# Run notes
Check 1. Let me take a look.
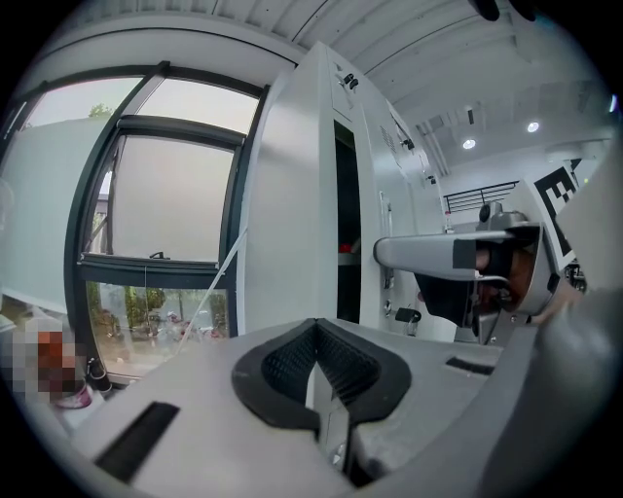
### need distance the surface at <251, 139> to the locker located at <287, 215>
It's about 895 millimetres.

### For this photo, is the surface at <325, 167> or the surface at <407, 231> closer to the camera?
The surface at <325, 167>, I think.

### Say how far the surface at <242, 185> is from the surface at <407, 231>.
Around 799 millimetres, point to point.

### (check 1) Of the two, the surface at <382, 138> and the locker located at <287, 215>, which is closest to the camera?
It's the locker located at <287, 215>.

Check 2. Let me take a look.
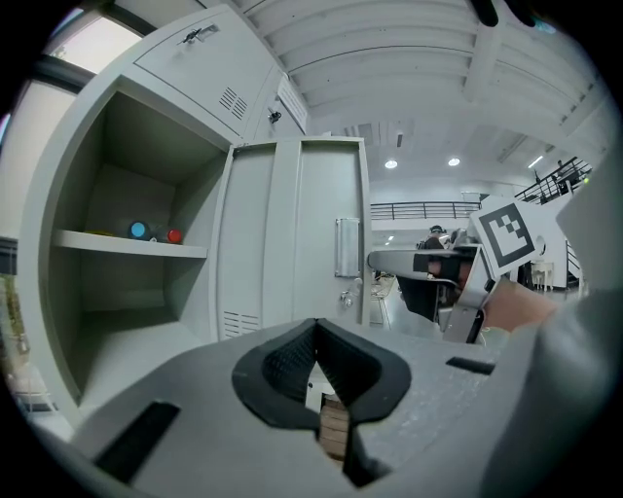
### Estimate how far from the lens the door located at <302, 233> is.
222 millimetres.

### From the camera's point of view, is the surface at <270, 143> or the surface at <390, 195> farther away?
Farther: the surface at <390, 195>

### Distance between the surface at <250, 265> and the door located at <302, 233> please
Around 98 millimetres.

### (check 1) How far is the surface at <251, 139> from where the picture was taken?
761 millimetres.

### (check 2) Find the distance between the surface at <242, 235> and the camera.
The depth is 231 millimetres.

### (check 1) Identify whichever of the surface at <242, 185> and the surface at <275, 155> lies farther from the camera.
I think the surface at <242, 185>.

